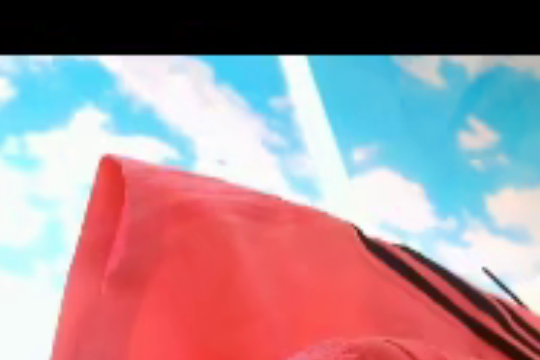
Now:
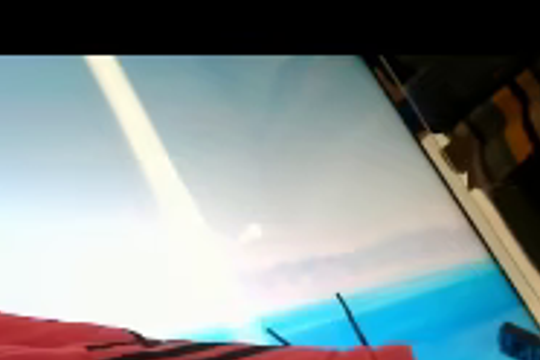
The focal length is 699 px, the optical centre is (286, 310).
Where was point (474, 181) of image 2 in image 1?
out of view
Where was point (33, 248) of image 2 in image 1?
[247, 105]
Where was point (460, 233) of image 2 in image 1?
out of view
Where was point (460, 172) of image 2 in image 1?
out of view
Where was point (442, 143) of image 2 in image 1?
out of view
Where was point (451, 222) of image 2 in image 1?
out of view
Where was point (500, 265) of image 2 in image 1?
out of view
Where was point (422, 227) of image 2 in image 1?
out of view
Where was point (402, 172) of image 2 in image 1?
out of view
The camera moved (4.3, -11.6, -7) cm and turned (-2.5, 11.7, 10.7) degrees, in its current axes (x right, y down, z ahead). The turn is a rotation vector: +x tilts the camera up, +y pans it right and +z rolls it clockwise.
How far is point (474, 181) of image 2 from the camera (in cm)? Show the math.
Same point in image 1: out of view, so can't triangulate
Depth: about 106.5 cm
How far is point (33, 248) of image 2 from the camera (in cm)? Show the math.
Same point in image 1: (247, 105)
Lens distortion: small
With the camera's turn undone = (247, 105) rotated by (2.5, -11.7, -10.7) degrees = (56, 88)
Disparity in y = 88 - 248 = -160 px
Pixels from centre = 88 - 310 = -222 px
Depth = (focal length * move down - pixels from centre * move ahead) / disparity = (699 * (-11.6) - (-222) * (-7)) / (-160) = (-8108.4 - 1554) / (-160) = -9662.4 / (-160) = 60.4 cm
